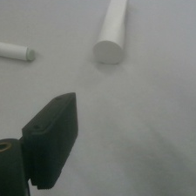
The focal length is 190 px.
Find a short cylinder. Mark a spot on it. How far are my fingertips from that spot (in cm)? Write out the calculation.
Where the fingertips would meet: at (138, 102), depth ~ 11.2 cm
Short cylinder: at (113, 30), depth ~ 16.6 cm
Forward = object depth - fingertip depth = 16.6 - 11.2 = 5.4 cm
Right of the fingertips ~ -1.7 cm
Down from the fingertips ~ -6.0 cm
Total distance = sqrt(forward**2 + right**2 + down**2) = sqrt(5.4**2 + (-1.7)**2 + (-6.0)**2) = 8.2 cm
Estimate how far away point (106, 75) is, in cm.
16.9
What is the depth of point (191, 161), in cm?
12.9
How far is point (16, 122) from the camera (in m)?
0.143
